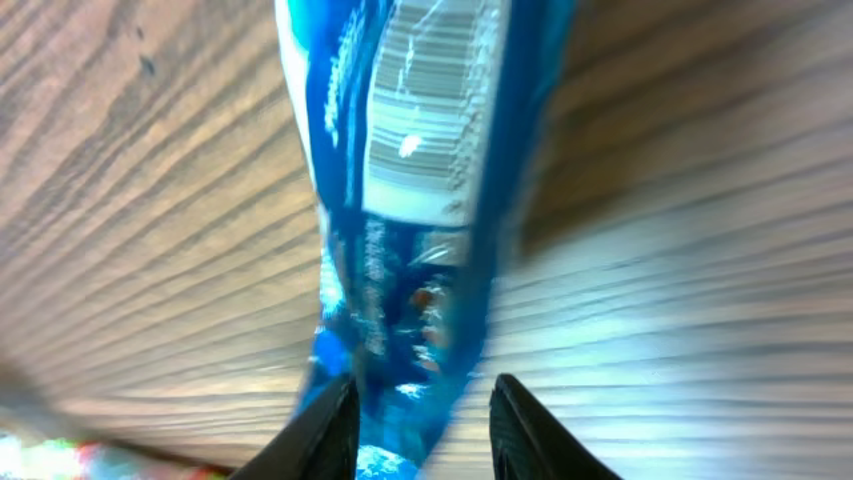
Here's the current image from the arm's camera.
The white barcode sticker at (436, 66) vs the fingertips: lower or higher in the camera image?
higher
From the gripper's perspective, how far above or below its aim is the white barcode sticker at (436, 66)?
2.6 inches up
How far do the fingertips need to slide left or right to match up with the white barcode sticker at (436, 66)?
0.1 inches right
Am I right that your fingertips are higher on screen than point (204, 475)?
yes
